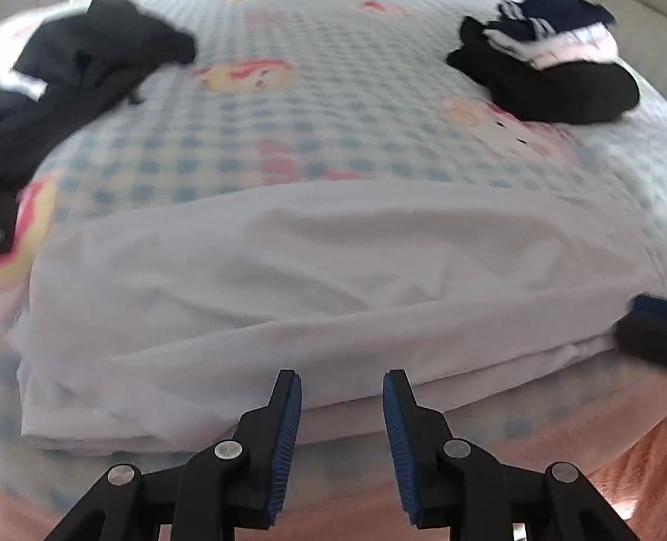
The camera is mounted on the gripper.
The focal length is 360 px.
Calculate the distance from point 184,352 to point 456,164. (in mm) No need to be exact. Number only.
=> 252
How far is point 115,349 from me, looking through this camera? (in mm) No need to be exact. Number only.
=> 116
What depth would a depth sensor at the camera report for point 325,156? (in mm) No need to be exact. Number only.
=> 255
